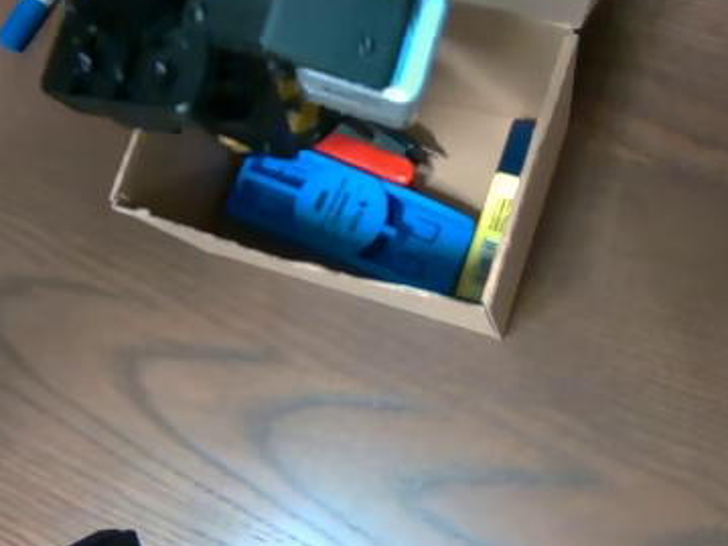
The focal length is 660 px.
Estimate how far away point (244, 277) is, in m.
0.405
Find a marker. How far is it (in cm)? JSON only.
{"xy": [37, 3], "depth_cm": 44.0}
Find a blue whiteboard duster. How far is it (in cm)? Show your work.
Position in the image: (361, 222)
Opposite edges: (240, 174), (460, 263)
Apparent span = √((460 − 240)² + (263 − 174)²) = 237 px
Real span ≈ 14.1 cm
Distance = focal length × real span / apparent span = 660 × 14.1 / 237 = 39.3 cm
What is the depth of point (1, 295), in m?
0.425
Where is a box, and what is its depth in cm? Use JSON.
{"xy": [505, 55], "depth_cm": 33.2}
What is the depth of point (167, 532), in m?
0.389
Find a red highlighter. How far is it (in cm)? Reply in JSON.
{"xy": [357, 151], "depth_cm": 38.0}
